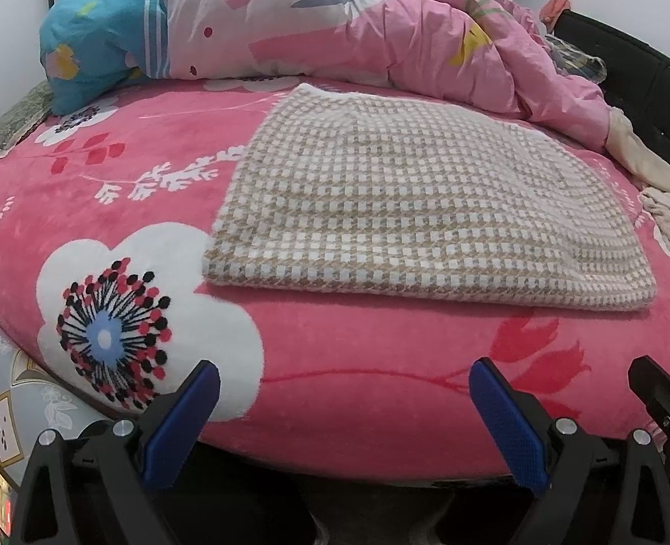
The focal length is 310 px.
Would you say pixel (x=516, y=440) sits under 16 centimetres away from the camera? yes
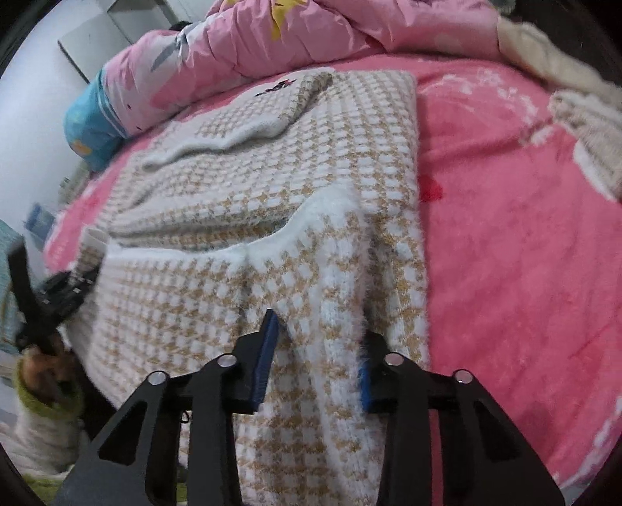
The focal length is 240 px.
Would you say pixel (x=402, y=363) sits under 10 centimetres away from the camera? yes
